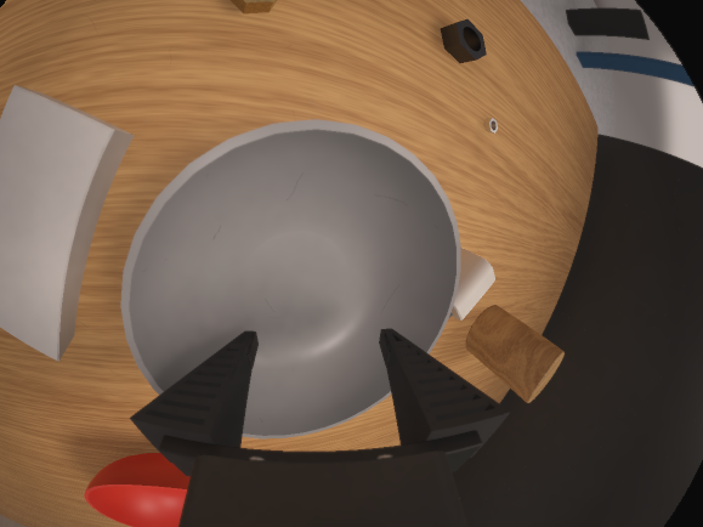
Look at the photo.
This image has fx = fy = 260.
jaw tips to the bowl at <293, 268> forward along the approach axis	1.4cm
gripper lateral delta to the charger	right: 8.8cm
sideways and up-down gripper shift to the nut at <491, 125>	right: 11.8cm and up: 11.4cm
